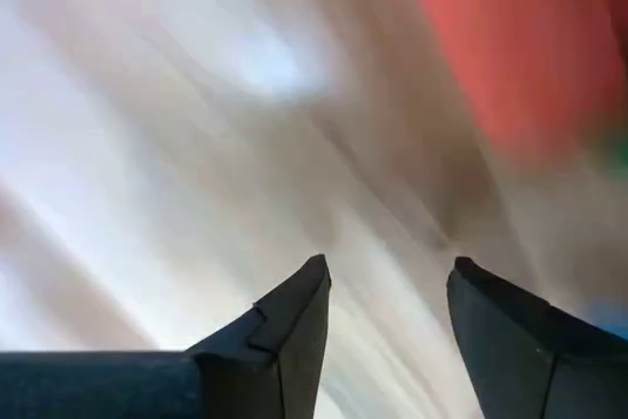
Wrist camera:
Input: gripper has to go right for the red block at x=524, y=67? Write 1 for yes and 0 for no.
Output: 1
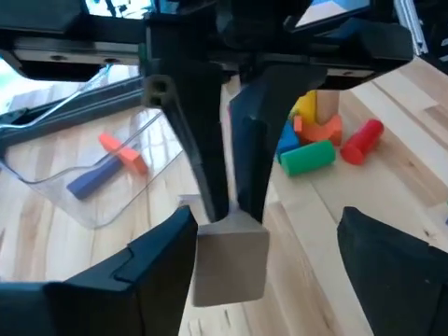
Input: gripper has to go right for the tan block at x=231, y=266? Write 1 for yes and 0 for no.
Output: 0
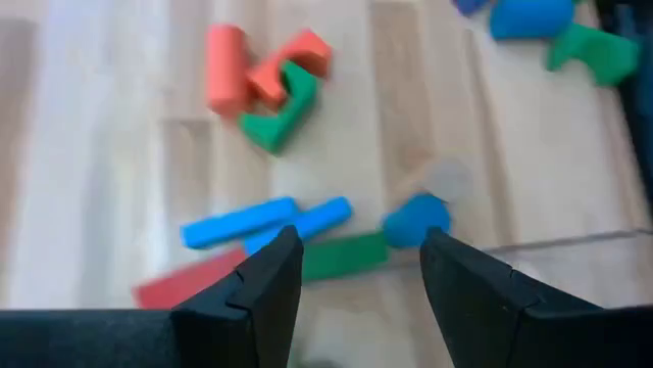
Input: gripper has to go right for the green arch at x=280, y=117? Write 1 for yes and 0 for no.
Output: 0
